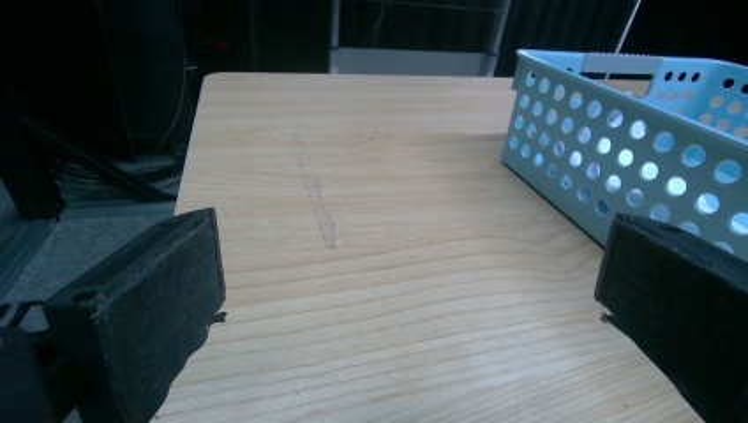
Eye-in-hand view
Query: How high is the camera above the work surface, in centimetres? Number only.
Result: 13.4
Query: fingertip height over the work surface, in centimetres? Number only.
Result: 6.5
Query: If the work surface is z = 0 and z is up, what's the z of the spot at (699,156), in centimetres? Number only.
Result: 7.4
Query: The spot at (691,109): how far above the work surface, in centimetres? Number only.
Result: 4.6
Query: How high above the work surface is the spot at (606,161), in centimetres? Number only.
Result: 4.8
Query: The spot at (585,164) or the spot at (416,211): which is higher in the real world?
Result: spot at (585,164)
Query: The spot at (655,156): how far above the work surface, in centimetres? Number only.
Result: 6.5
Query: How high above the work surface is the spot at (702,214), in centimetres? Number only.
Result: 5.2
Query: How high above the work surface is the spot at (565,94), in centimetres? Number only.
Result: 7.2
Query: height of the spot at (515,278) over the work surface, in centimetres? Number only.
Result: 0.0
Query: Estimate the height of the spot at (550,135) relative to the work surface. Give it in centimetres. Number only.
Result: 4.4
